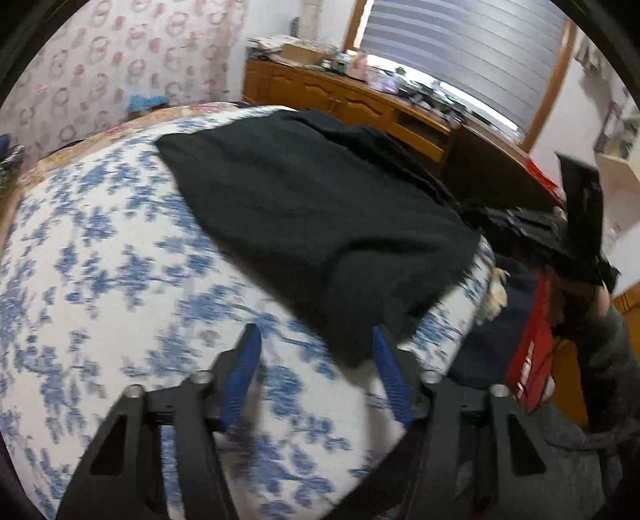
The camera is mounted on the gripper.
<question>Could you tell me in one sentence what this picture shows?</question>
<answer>A gripper with blue-padded jaws is in front of a dark piece of fabric spread on a blue-and-white floral cover, with wooden cabinets and a window with a blind behind.</answer>
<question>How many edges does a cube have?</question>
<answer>A cube has twelve edges.</answer>
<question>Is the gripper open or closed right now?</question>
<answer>The gripper is open.</answer>
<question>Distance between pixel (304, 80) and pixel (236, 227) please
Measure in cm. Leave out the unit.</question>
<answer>161.1</answer>
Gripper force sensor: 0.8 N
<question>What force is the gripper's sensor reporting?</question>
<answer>0.8 N</answer>
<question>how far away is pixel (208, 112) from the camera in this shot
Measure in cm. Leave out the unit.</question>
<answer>101.9</answer>
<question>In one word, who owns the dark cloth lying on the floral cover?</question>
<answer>Unknown</answer>
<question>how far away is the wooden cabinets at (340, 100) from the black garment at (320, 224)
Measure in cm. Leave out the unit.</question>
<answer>138.0</answer>
